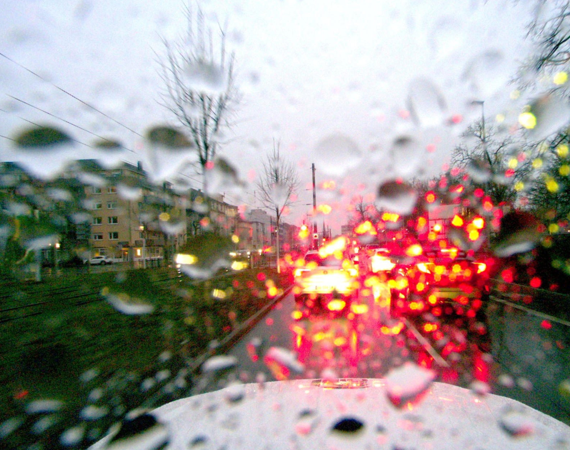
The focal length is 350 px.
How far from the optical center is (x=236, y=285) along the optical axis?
13698mm

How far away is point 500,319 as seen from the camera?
647 cm

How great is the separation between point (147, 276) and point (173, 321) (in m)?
16.7

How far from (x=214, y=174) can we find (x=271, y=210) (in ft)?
32.2

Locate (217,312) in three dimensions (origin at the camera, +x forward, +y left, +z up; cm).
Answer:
(778, 140, -189)

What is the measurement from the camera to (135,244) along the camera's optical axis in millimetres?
67700

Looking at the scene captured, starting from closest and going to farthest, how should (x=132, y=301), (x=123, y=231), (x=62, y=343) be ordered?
(x=62, y=343)
(x=132, y=301)
(x=123, y=231)

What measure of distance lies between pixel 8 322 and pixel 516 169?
1349 centimetres

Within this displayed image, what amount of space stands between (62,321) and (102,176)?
69.1 m

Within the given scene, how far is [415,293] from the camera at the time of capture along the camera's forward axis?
7.20m

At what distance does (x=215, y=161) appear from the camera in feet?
30.0

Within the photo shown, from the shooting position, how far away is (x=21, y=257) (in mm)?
41877

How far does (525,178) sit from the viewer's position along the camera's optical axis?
389 inches

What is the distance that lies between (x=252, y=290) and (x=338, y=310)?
381cm

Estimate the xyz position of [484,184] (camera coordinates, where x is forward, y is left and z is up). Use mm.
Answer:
(16484, -10051, 2050)

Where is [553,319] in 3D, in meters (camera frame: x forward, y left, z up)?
(6.29, -5.44, -1.89)

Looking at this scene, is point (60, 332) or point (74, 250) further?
point (74, 250)

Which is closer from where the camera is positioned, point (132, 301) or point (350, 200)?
point (132, 301)

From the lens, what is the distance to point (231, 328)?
6260 mm

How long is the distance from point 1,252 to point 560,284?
4725 centimetres

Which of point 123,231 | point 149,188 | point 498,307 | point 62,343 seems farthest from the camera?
point 149,188

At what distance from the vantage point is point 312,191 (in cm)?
3554

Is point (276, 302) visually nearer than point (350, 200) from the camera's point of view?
Yes
